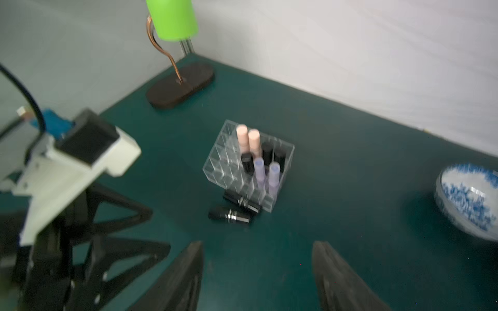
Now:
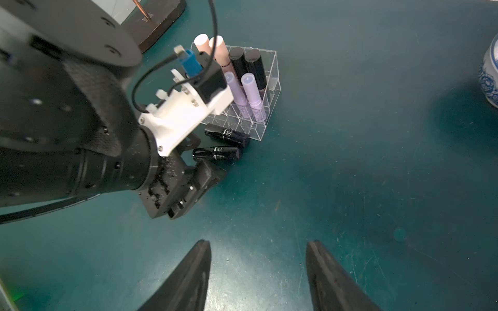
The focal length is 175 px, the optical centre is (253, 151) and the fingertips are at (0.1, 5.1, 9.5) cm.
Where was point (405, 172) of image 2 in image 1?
[387, 261]
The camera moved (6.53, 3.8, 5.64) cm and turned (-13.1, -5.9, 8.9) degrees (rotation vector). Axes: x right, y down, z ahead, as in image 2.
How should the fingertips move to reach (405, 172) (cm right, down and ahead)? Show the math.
In image 1: (387, 261)
Lens distortion: small, but non-square pixels can throw off triangulation
Estimated depth ≈ 22.3 cm
Right of the camera ≈ 19.3 cm
Down from the camera ≈ 2.5 cm
From the fingertips = (right, down, depth) - fingertips = (19.3, 2.5, 22.3) - (0.1, 5.1, 9.5) = (19.2, -2.6, 12.8) cm
Between the fingers? no
